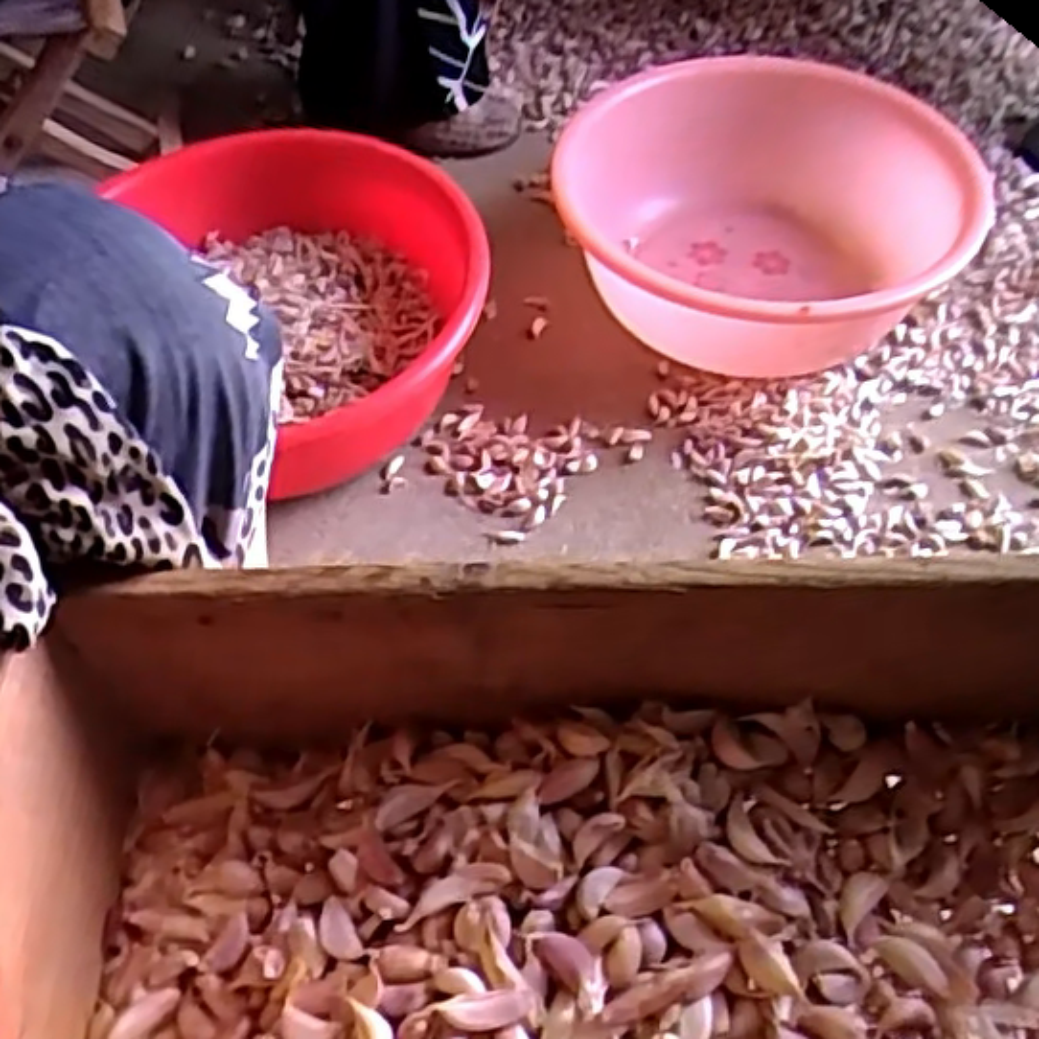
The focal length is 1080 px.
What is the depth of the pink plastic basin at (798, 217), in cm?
96.8
